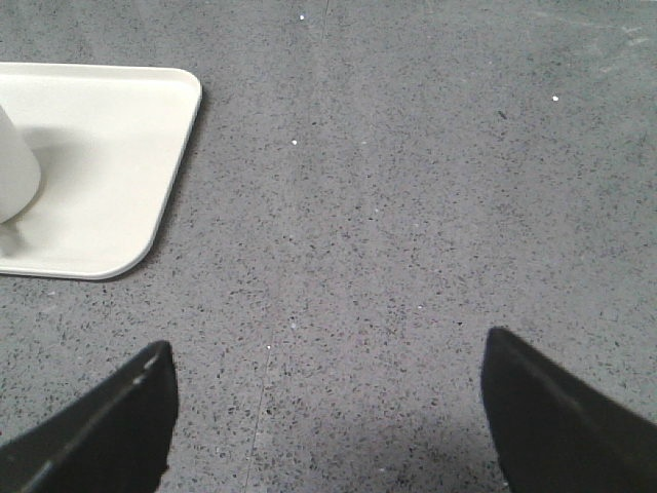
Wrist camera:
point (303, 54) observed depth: 49.0 centimetres
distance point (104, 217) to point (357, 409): 23.1 centimetres
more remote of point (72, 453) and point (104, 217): Point (104, 217)
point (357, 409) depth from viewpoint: 29.4 centimetres
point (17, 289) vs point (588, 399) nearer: Point (588, 399)
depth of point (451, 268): 34.7 centimetres
